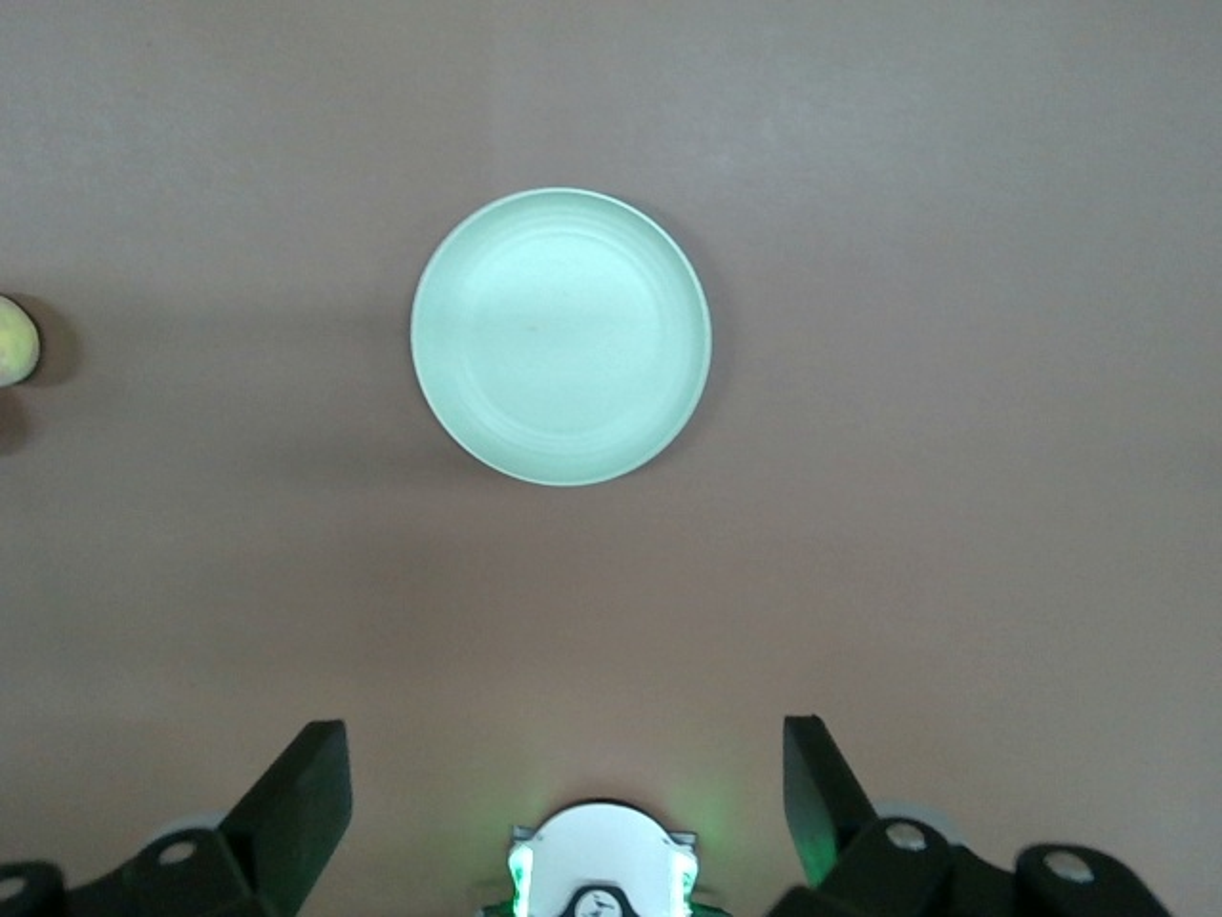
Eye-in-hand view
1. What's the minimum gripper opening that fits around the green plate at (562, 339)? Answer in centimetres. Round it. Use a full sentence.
Measured across, the green plate at (562, 339) comes to 23 centimetres.
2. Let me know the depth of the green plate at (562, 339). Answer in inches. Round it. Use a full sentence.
The green plate at (562, 339) sits 23 inches from the camera.
